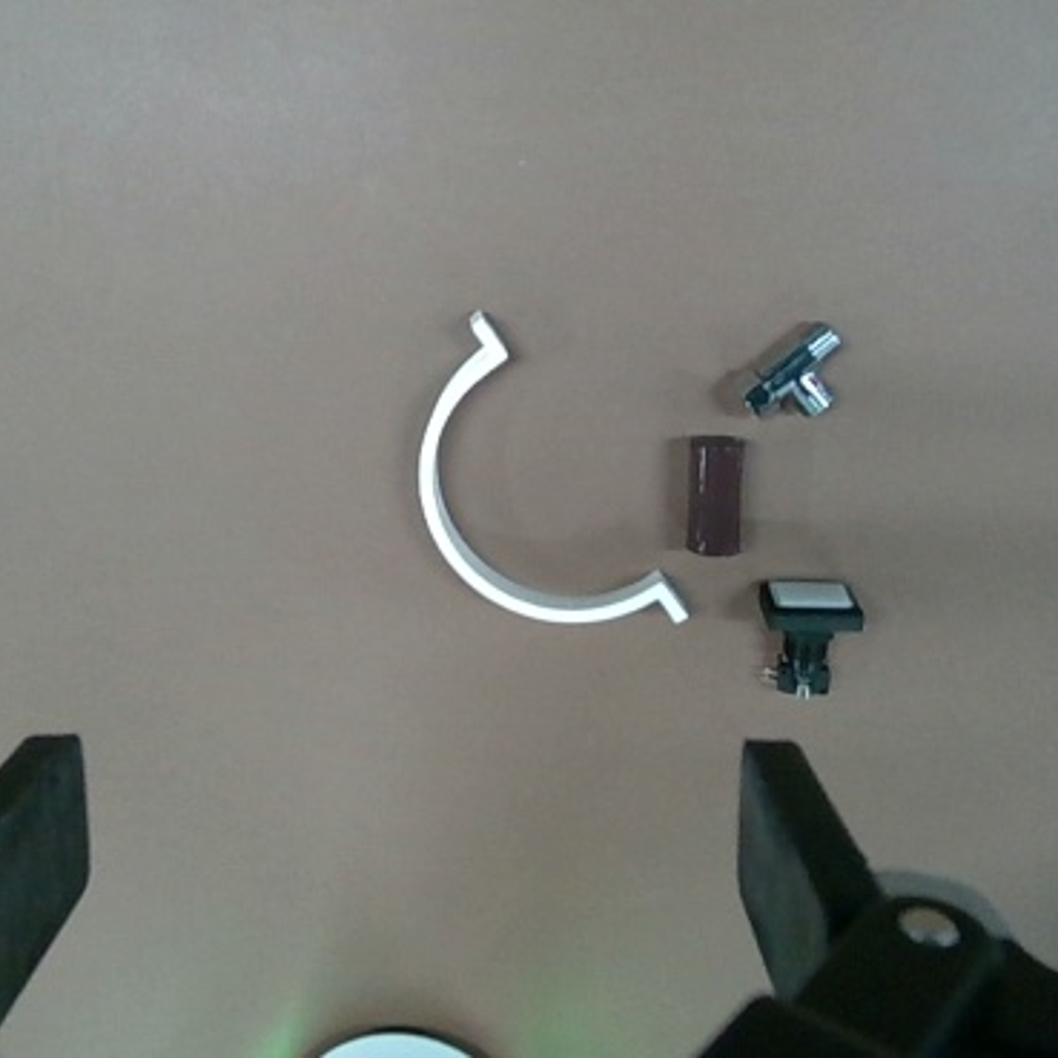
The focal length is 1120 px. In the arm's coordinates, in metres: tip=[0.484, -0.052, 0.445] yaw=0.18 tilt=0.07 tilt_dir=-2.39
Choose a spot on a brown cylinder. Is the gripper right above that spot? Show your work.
Brown cylinder: pixel (718, 457)
Spot straight below the gripper: (513, 390)
Error right in the image ≈ 0.108 m
Error up in the image ≈ -0.034 m
Image right, in the arm's axes = (cos(yaw), sin(yaw)) = (cos(0.18), sin(0.18)) = (0.984, 0.179)
Image up, in the arm's axes = (-sin(yaw), cos(yaw)) = (-0.179, 0.984)
Move = error right * image right + error up * image up = 0.108 * (0.984, 0.179) + (-0.034) * (-0.179, 0.984) = (0.112, -0.014) m
Goal = tip + move = (0.484, -0.052) + (0.112, -0.014) = (0.596, -0.066) m
Length of the move = sqrt(0.112^2 + (-0.014)^2) = 0.113 m
Lined up (within 0.02 m)? 0.113 >= 0.02, so no
